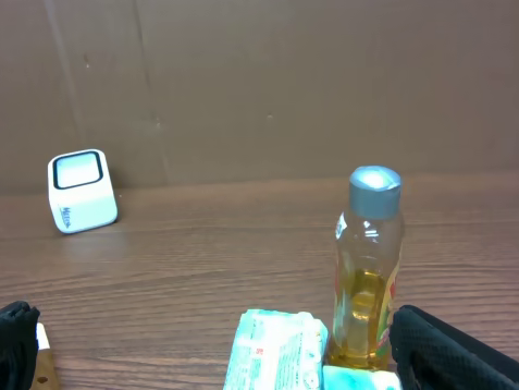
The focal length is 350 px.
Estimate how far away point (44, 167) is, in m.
0.675
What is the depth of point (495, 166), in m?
0.587
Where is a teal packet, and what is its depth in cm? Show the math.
Position in the image: (280, 346)
Edge pixels: (231, 348), (321, 355)
Size in pixels = √((321 - 231)² + (355 - 348)²) = 90 px
Actual size ≈ 6.9 cm
Depth = focal length · actual size / size in pixels = 350 · 6.9 / 90 = 26.8 cm
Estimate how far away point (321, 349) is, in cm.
26.4
